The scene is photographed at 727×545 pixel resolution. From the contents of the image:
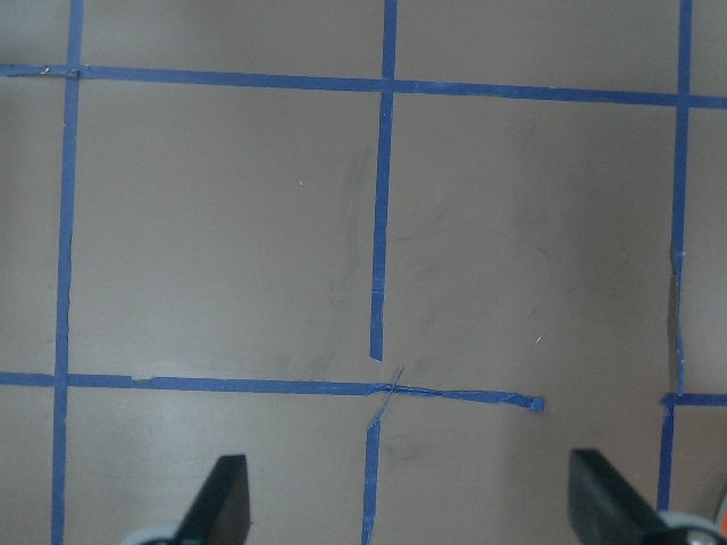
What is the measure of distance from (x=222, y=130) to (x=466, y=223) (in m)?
0.20

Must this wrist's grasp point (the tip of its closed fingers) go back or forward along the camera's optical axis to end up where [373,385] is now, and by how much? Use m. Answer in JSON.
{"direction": "forward", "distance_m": 0.258}

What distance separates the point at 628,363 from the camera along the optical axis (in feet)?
1.39

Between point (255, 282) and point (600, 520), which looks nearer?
point (600, 520)

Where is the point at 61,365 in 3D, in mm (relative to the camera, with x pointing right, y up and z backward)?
(-237, -71, -411)

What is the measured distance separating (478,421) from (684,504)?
185 mm

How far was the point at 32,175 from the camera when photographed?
0.41 meters

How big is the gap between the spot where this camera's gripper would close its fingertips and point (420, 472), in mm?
282

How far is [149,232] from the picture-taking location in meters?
0.41

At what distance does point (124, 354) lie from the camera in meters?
0.41

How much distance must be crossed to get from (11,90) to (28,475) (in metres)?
0.30

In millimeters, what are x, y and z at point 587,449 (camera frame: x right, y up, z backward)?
(180, -141, -425)

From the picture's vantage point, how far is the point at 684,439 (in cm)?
42.7

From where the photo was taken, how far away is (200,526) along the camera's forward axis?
111 mm

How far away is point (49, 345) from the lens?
41.0cm

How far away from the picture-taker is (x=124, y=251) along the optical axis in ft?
1.34

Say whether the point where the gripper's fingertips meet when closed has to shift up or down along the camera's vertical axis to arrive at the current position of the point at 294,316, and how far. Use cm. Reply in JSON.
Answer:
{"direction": "up", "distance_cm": 2.5}

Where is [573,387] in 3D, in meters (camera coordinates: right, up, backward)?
(0.167, -0.091, -0.423)

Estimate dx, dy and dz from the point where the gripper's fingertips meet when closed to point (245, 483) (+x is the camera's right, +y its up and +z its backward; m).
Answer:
(-0.045, 0.000, 0.014)

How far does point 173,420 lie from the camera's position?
415 millimetres

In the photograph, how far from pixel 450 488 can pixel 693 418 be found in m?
0.21

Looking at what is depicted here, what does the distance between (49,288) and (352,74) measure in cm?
28.9

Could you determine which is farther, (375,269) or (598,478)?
(375,269)

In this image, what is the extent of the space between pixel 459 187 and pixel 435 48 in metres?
0.11

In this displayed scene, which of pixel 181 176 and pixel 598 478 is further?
pixel 181 176
